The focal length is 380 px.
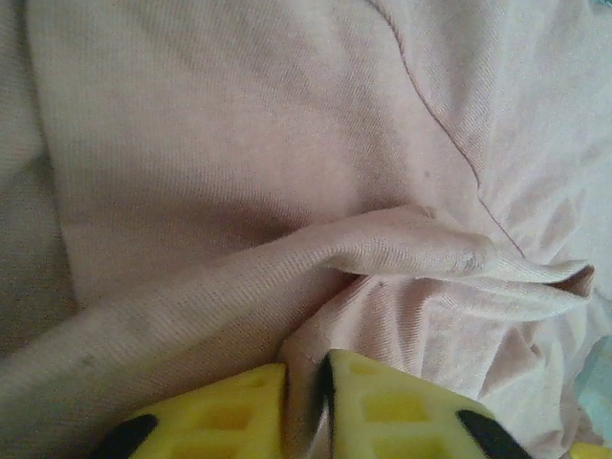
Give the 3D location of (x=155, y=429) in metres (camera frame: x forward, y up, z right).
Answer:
(0.060, -0.032, -0.024)

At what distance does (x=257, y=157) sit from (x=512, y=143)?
0.427 feet

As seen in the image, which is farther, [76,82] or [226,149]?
[226,149]

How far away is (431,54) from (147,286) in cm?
10.6

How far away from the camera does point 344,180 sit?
113 mm

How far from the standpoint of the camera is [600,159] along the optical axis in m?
0.230

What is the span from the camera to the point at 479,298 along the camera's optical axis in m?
0.119

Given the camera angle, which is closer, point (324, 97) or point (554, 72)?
point (324, 97)

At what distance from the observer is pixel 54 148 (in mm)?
67

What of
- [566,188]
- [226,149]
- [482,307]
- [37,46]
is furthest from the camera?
[566,188]

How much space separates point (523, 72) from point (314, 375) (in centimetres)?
14.9

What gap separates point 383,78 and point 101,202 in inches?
3.22

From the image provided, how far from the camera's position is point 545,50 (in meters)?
0.158

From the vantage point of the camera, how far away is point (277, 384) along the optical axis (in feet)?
0.237

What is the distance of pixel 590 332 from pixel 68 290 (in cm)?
50.8

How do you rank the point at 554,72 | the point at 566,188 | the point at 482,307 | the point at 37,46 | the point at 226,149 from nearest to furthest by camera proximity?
the point at 37,46 → the point at 226,149 → the point at 482,307 → the point at 554,72 → the point at 566,188

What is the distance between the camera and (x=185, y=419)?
0.204ft

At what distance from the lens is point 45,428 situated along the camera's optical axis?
0.208 ft

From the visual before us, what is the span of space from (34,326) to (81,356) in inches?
0.75

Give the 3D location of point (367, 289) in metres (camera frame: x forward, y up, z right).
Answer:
(0.101, -0.016, 0.018)

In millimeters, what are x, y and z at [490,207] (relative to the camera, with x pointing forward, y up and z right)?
(169, 11, 85)

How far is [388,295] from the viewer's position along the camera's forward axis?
0.107 meters

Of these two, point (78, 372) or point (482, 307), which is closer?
point (78, 372)
